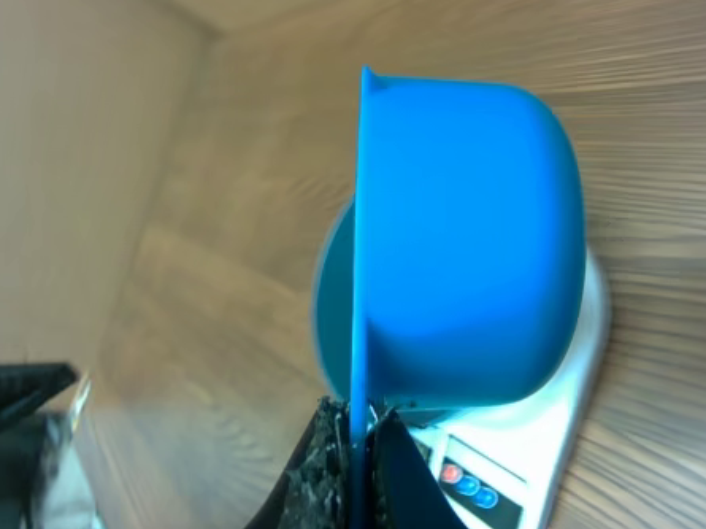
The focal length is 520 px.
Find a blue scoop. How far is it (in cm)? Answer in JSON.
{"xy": [454, 261], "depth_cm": 9.6}
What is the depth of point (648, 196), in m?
0.32
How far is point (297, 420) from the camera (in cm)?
49.3
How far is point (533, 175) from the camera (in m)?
0.10
